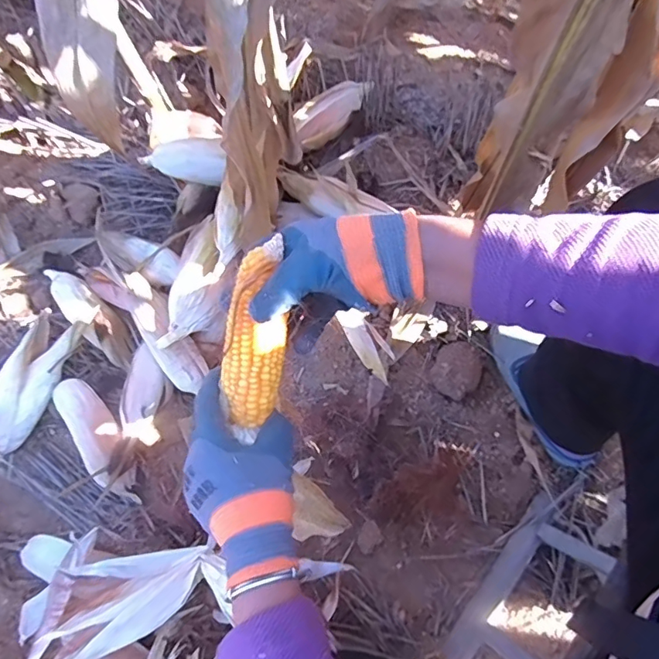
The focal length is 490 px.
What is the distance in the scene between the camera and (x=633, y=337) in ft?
1.04

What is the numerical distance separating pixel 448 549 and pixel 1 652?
634 millimetres

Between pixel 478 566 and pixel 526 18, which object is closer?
pixel 526 18

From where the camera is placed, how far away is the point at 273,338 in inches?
14.58

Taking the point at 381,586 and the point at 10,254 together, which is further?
the point at 10,254

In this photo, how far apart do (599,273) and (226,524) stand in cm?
29.7

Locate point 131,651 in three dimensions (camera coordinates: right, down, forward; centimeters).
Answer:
(-26.6, 43.2, 65.8)

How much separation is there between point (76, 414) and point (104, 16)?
52.5 centimetres

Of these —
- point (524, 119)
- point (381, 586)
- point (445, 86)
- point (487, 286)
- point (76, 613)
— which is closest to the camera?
point (487, 286)

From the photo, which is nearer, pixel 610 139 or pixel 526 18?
pixel 526 18

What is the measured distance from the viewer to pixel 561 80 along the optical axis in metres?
0.42

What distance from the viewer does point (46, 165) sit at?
92.1 centimetres

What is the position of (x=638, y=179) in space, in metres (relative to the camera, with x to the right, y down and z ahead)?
(0.518, -0.252, 0.822)

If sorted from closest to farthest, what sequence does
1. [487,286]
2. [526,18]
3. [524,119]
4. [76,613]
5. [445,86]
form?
[487,286]
[526,18]
[524,119]
[76,613]
[445,86]

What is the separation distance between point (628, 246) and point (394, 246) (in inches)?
5.60

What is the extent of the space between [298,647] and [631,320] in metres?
0.29

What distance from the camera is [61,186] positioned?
89.8cm

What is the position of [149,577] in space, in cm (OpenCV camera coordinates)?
(-23.8, 32.8, 64.8)

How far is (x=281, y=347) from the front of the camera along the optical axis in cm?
37.6

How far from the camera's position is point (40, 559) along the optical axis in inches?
28.02

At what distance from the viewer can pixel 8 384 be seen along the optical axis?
2.395ft

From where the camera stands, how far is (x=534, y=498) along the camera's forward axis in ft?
2.44

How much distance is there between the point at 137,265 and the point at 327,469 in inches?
17.59
